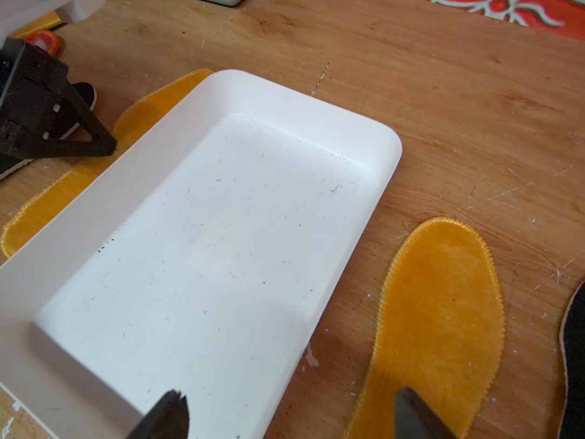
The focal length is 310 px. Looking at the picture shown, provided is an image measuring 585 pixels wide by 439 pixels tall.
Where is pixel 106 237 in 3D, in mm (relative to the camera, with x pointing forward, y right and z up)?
(244, -147, -13)

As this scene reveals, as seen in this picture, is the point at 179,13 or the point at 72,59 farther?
the point at 179,13

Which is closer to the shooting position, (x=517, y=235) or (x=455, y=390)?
(x=455, y=390)

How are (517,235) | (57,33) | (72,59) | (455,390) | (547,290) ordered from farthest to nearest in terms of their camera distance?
(57,33) → (72,59) → (517,235) → (547,290) → (455,390)

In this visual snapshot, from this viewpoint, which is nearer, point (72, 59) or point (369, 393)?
point (369, 393)

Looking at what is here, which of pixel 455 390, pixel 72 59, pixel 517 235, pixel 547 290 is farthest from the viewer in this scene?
pixel 72 59

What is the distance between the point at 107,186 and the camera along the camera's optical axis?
0.23m

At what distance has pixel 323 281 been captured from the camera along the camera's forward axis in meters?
0.23

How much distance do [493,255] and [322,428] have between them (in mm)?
176

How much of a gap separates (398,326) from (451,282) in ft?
0.17

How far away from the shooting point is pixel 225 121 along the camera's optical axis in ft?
1.03

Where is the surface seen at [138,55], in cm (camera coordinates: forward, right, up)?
(38.8, -19.0, 18.8)

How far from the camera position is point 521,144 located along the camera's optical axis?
12.06 inches

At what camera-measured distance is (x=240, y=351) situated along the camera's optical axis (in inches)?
7.95

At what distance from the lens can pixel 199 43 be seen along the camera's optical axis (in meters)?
0.40

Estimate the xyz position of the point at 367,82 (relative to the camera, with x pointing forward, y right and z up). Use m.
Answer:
(0.359, 0.084, 0.144)

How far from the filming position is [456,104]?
0.34 meters

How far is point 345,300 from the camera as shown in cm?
22.4

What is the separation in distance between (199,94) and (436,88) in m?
0.26

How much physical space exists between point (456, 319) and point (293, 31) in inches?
14.75

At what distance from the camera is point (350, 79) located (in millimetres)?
362

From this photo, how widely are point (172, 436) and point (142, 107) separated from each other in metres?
0.33

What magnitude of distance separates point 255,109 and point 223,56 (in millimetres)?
123
